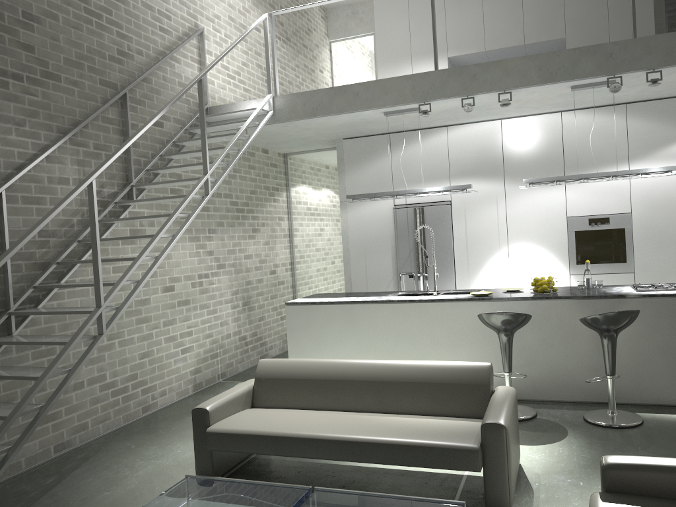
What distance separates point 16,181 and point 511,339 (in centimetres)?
423

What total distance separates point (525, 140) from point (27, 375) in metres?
5.91

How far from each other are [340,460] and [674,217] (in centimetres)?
517

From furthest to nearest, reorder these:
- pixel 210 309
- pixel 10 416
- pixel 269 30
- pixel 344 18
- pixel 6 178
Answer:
1. pixel 344 18
2. pixel 269 30
3. pixel 210 309
4. pixel 6 178
5. pixel 10 416

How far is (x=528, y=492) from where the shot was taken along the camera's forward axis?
3.59m

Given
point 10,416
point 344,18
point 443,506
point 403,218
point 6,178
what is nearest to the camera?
point 443,506

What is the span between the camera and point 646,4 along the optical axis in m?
8.52

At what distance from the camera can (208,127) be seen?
21.1 ft

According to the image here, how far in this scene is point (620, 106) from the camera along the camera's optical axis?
6795 millimetres

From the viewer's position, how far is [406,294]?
6.63 meters

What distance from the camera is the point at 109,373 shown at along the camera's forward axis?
5343 millimetres

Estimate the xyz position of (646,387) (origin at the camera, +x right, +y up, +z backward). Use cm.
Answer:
(270, -117, -511)

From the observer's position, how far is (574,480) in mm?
3715

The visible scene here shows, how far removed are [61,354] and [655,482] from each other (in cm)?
338

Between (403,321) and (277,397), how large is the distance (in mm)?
1854

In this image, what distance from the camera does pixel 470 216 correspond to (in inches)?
293

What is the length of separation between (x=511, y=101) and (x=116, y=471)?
17.1 feet

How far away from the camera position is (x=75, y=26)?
5169mm

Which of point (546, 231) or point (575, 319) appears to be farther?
point (546, 231)

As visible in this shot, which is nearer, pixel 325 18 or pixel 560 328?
pixel 560 328

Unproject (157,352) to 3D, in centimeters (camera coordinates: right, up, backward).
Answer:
(-185, -102, -599)

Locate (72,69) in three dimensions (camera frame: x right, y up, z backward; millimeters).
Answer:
(-2317, 1607, -5118)
